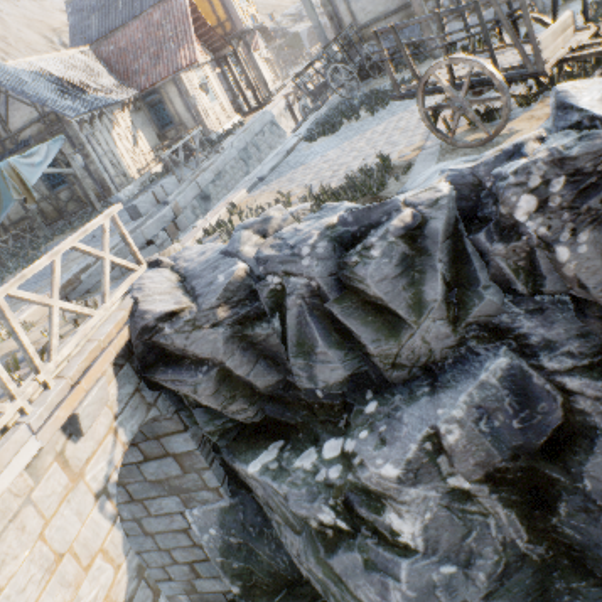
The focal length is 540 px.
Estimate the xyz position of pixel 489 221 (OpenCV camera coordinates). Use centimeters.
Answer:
(193, -86, 578)

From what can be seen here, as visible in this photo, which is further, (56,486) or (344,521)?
(344,521)

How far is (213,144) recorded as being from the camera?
21921 millimetres

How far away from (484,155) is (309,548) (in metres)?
5.29

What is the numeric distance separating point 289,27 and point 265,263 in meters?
62.3

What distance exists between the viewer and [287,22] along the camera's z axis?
61.7m

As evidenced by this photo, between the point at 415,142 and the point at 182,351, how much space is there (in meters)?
4.79

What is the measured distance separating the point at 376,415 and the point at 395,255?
6.57 feet

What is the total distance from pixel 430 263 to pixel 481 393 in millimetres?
1455

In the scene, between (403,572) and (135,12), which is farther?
(135,12)

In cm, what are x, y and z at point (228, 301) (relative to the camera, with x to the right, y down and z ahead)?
(-94, -3, 679)

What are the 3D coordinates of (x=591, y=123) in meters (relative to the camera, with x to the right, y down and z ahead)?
(2.70, -1.70, 5.23)

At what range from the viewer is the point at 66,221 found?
19.6 m

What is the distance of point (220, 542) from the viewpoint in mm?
9136

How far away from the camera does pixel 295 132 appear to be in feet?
47.3

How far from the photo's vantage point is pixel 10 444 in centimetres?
509

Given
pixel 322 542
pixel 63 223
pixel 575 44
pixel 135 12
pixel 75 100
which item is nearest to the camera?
pixel 575 44

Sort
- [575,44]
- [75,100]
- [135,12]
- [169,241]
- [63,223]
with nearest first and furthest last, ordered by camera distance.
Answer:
[575,44]
[169,241]
[75,100]
[63,223]
[135,12]

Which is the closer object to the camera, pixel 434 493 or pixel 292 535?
pixel 434 493

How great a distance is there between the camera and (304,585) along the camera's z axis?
28.6ft

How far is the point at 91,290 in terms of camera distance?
11270mm

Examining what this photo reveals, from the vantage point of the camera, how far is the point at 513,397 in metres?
6.19

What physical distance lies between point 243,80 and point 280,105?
4.59m
